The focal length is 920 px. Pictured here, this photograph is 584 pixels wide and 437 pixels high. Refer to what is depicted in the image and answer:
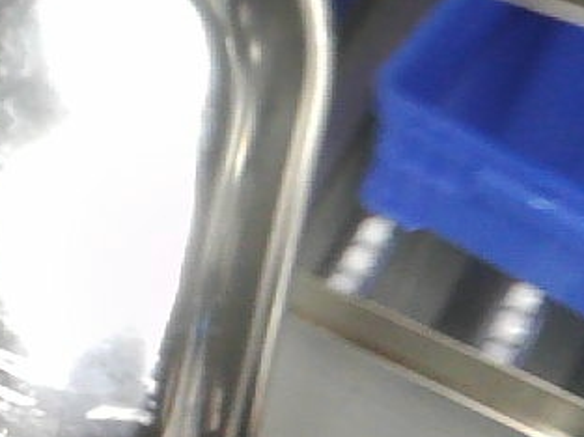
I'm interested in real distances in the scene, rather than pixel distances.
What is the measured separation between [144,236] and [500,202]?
2.297 feet

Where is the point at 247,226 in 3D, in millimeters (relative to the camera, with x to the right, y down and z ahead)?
(-6, 1, 134)

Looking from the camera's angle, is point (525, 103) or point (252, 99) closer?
point (252, 99)

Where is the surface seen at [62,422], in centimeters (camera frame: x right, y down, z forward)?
(-3.5, 3.1, 13.5)

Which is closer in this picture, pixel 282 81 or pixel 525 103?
pixel 282 81

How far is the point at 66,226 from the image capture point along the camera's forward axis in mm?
137

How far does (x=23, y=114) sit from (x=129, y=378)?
1.68 inches

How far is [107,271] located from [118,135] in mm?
20

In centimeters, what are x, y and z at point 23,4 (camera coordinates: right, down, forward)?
(-4.0, -3.2, 13.6)

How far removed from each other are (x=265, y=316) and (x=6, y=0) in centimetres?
6.1

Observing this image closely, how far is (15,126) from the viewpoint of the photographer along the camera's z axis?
137mm

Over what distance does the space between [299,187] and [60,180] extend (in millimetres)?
36

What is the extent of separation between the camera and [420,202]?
85.4 cm

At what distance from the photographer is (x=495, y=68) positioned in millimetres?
860

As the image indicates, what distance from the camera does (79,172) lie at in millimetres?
136

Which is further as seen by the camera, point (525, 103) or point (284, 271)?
point (525, 103)

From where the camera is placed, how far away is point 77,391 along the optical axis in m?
0.14

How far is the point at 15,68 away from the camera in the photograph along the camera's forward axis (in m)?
0.14

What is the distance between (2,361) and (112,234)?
26 mm

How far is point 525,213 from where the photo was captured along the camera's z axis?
31.69 inches

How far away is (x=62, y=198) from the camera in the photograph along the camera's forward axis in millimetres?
137
